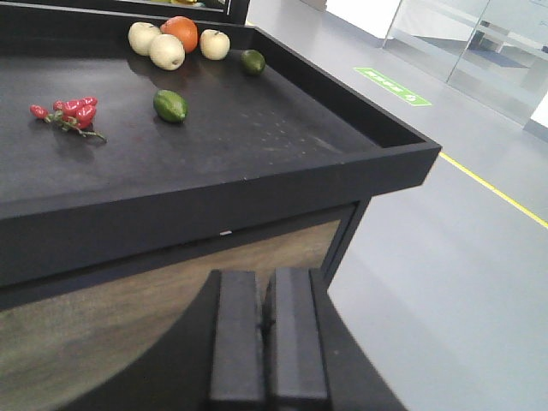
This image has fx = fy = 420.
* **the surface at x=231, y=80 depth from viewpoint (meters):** 1.08
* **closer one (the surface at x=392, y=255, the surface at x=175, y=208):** surface at x=175, y=208
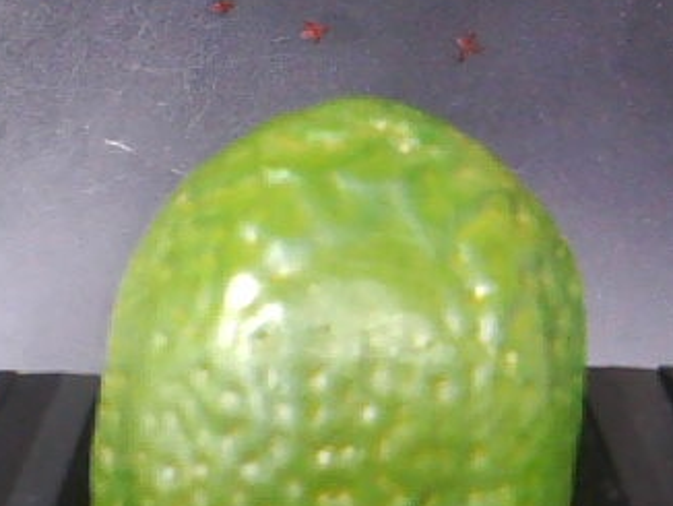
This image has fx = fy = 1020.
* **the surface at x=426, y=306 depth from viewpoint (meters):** 0.09
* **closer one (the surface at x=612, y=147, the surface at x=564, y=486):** surface at x=564, y=486
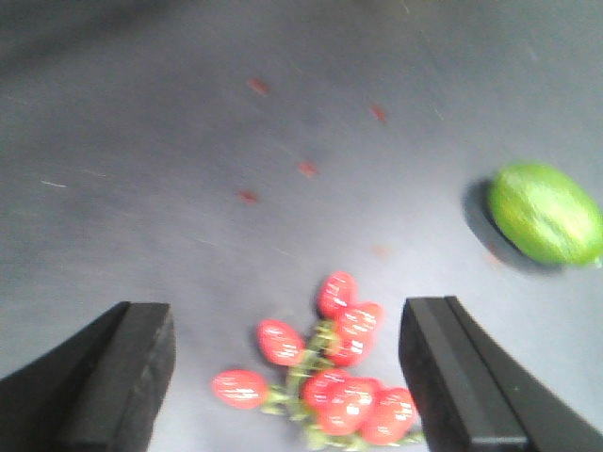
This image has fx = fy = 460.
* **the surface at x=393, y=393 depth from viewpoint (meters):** 0.26
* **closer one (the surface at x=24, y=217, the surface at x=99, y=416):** surface at x=99, y=416
